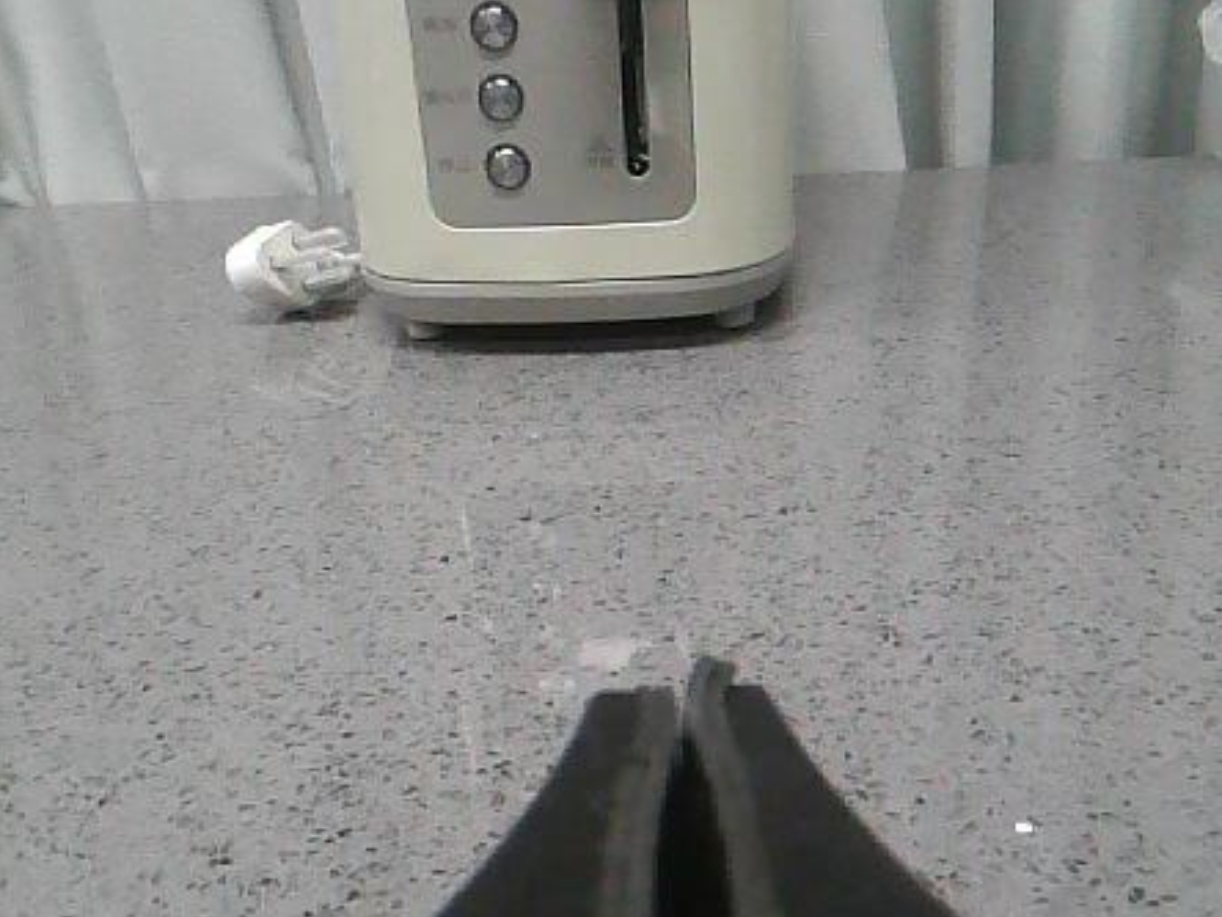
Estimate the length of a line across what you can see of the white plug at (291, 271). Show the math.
Real span ≈ 3.3 cm
Edge pixels: (291, 221), (291, 312)
Apparent span = 312 − 221 = 91 px
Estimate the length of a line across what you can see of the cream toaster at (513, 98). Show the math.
Real span ≈ 14.2 cm
Edge pixels: (339, 101), (791, 94)
Apparent span = √((791 − 339)² + (101 − 94)²) = 452 px
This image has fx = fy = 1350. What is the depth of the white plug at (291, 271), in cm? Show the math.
Depth = focal length × real span / apparent span = 1350 × 3.3 / 91 = 49.0 cm
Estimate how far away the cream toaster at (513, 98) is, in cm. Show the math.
Depth = focal length × real span / apparent span = 1350 × 14.2 / 452 = 42.4 cm
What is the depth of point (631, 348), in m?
0.453
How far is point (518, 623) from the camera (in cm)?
29.4
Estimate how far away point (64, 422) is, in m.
0.414
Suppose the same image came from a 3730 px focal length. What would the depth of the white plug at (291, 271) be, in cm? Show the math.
Depth = focal length × real span / apparent span = 3730 × 3.3 / 91 = 135.3 cm
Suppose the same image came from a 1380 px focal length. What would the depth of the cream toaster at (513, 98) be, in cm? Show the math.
Depth = focal length × real span / apparent span = 1380 × 14.2 / 452 = 43.4 cm
